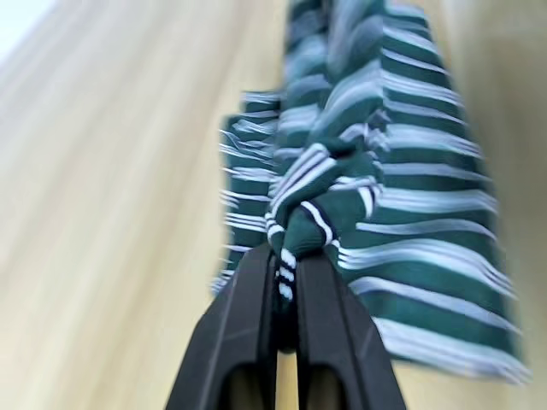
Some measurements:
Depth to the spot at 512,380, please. Roughly 0.121 m.
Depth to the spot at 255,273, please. Roughly 0.071 m.
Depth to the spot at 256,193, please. Roughly 0.192 m.
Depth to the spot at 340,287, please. Roughly 0.066 m.
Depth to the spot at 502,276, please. Roughly 0.140 m.
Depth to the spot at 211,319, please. Roughly 0.061 m.
